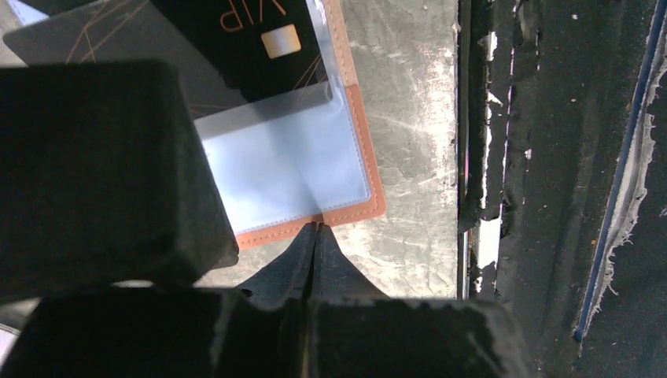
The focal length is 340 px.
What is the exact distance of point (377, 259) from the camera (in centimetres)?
17.3

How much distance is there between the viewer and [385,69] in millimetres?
132

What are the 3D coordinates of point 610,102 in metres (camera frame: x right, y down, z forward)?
(0.115, -0.036, 0.139)

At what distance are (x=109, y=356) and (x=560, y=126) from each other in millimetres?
168

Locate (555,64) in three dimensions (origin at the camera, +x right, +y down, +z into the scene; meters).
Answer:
(0.087, -0.050, 0.132)

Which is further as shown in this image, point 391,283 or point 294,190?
point 391,283

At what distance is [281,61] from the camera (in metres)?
0.118

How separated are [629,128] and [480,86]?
2.70 inches

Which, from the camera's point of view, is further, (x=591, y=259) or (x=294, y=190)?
(x=591, y=259)

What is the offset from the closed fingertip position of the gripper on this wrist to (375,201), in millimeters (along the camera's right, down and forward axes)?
(25, -13, 2)

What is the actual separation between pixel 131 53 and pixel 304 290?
3.56 inches

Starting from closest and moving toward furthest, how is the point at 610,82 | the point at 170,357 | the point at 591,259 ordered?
the point at 170,357, the point at 610,82, the point at 591,259

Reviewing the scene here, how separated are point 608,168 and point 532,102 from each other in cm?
5.2

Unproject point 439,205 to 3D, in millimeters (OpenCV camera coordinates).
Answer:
(50, 7, 160)

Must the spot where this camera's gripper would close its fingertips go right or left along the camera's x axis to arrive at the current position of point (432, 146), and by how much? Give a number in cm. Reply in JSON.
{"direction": "right", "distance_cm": 4.9}

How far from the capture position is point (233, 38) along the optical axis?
110 millimetres

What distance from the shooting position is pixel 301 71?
0.121 m

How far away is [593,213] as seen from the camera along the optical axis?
163 millimetres

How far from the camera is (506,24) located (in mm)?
125

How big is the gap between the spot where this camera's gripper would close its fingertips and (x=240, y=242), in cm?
3.7

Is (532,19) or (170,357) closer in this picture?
(170,357)

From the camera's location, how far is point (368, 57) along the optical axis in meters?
0.130

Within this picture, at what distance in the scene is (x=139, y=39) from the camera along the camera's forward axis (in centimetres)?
10.2

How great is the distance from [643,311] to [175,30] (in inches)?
10.40

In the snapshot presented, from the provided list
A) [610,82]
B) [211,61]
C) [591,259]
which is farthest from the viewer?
[591,259]

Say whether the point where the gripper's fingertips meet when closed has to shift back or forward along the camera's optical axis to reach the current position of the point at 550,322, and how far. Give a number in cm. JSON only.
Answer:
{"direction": "forward", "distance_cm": 4.6}

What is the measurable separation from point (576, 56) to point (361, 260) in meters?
0.126
